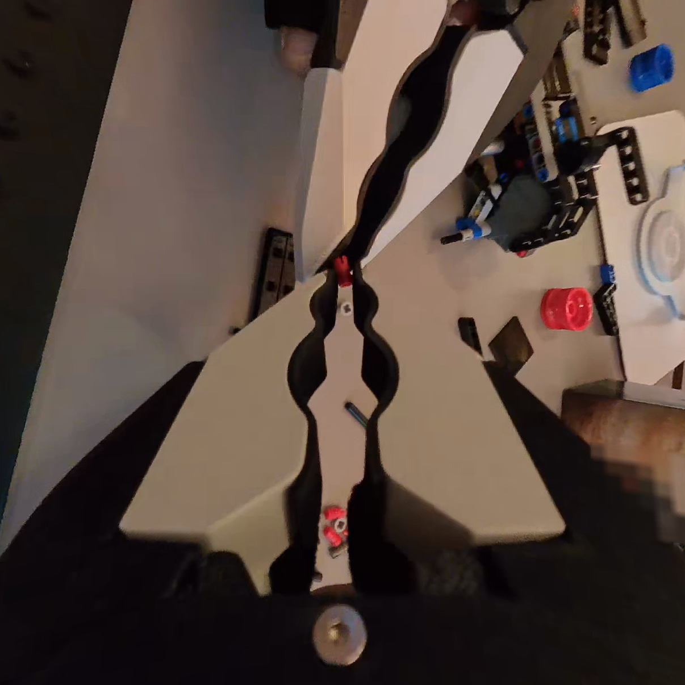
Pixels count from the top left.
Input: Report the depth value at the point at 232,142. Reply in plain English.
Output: Its depth is about 20.6 centimeters.
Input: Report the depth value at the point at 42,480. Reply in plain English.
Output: Its depth is about 17.9 centimeters.
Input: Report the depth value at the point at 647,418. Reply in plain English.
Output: Its depth is about 29.8 centimeters.
